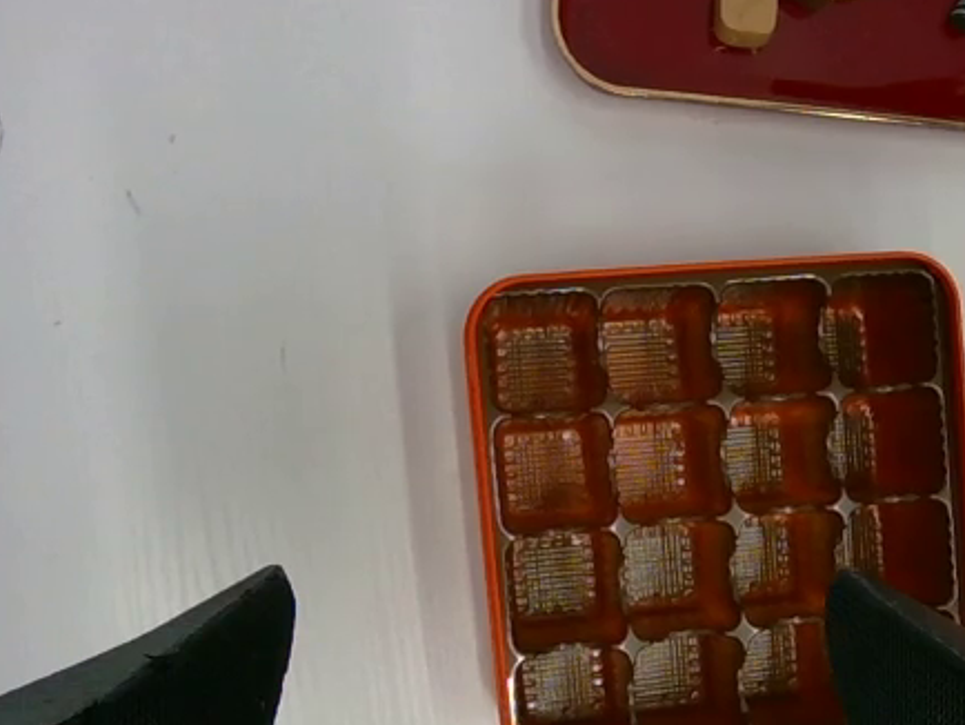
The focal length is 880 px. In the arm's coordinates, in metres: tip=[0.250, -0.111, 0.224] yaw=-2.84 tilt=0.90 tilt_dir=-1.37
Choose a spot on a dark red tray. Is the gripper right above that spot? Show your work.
Dark red tray: pixel (879, 54)
Spot straight below the gripper: (505, 548)
Gap right in the image ~ 0.161 m
Gap up in the image ~ 0.207 m
Image right, in the arm's axes = (cos(yaw), sin(yaw)) = (cos(-2.84), sin(-2.84)) = (-0.955, -0.297)
Image up, in the arm's axes = (-sin(yaw), cos(yaw)) = (0.297, -0.955)
Move = gap right * image right + gap up * image up = 0.161 * (-0.955, -0.297) + 0.207 * (0.297, -0.955) = (-0.092, -0.246) m
Goal = tip + move = (0.250, -0.111) + (-0.092, -0.246) = (0.158, -0.357) m
Distance to move = sqrt((-0.092)**2 + (-0.246)**2) = 0.263 m
Lined up (within 0.02 m)? 0.263 >= 0.02, so no
